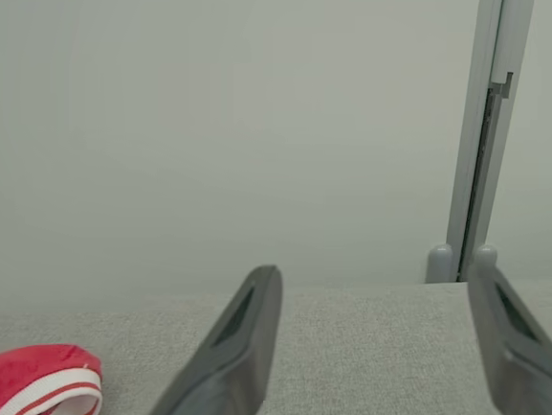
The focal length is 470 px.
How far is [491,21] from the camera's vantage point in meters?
0.57

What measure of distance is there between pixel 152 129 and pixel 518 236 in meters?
0.56

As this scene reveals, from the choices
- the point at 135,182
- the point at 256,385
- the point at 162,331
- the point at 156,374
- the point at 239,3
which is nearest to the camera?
the point at 256,385

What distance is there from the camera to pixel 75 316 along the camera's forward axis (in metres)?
0.38

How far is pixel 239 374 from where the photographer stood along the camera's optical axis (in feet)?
0.26

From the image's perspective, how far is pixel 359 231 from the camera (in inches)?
27.50

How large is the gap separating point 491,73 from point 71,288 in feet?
2.21

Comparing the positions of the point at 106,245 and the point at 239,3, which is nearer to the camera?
the point at 239,3

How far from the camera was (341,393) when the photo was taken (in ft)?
0.89

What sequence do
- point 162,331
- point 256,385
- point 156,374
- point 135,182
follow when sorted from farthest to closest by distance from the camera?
point 135,182
point 162,331
point 156,374
point 256,385

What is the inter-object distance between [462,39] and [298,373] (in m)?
0.49

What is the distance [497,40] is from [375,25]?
0.549 ft

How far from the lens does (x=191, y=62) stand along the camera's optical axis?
617 millimetres

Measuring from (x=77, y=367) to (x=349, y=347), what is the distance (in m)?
0.16

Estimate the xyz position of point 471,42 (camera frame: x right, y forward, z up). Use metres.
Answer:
(0.252, 0.586, 0.217)

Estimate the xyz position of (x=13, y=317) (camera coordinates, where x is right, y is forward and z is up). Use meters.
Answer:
(-0.189, 0.385, -0.082)

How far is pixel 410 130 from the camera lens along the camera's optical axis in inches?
24.95

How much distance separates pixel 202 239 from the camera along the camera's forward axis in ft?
2.34

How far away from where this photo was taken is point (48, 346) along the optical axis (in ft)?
0.89

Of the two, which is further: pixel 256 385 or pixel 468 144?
pixel 468 144

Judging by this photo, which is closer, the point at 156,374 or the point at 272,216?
the point at 156,374

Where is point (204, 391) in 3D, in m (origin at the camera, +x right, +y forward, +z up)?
(-0.011, 0.075, -0.029)

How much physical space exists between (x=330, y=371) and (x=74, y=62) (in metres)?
0.51
